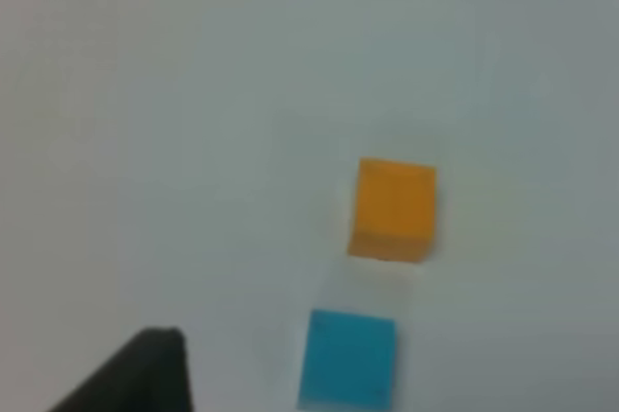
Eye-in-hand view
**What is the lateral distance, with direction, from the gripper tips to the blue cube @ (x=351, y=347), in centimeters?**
1.1 centimeters to the left

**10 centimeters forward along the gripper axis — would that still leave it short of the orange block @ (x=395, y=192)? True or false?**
True

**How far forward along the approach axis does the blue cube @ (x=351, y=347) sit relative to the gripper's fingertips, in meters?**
0.205 meters

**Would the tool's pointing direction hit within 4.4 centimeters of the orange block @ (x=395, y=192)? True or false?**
False

